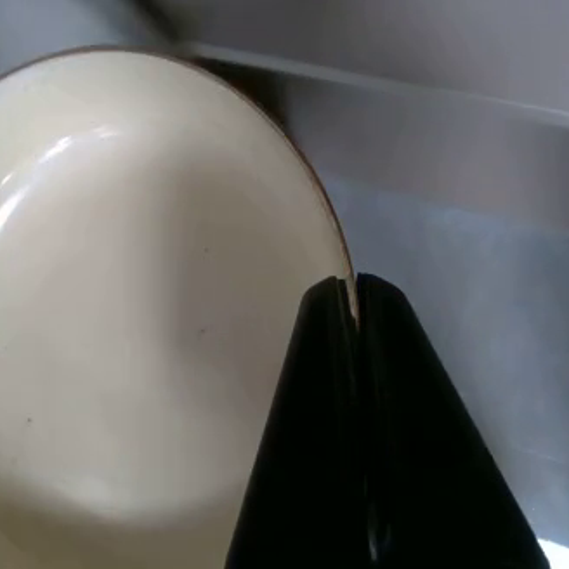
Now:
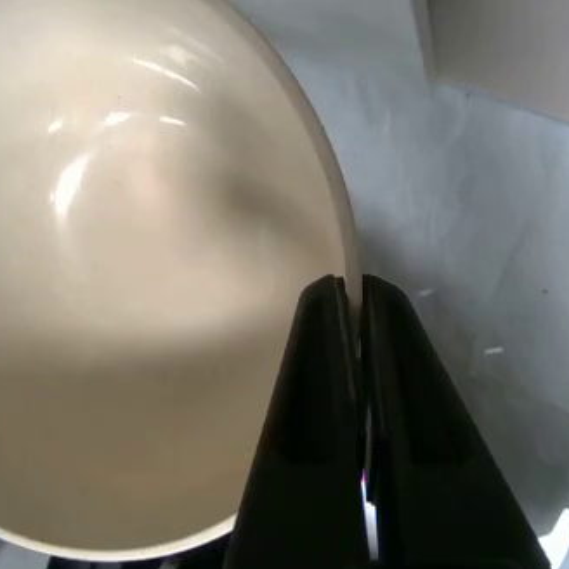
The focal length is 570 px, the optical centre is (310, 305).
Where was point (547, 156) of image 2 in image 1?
[417, 223]
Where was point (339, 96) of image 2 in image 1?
hidden
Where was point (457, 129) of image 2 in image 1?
[344, 208]
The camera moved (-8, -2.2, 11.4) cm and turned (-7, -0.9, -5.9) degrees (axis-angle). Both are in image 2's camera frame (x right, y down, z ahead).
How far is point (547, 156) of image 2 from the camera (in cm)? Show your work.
Same point in image 1: (417, 223)
Lens distortion: small
Without the rotation = (417, 223) rotated by (7, 0.9, 5.9) degrees = (441, 162)
Parallax in x = 441 - 547 = -106 px
Pixels from centre = 441 - 310 = 131 px
Depth = (focal length * move right - pixels from centre * move ahead) / parallax = (570 * (-8) - 131 * 11.4) / (-106) = (-4560 - 1493.4) / (-106) = -6053.4 / (-106) = 57.1 cm
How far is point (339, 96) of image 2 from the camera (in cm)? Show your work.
Same point in image 1: hidden, so can't triangulate
Depth ≈ 61.7 cm
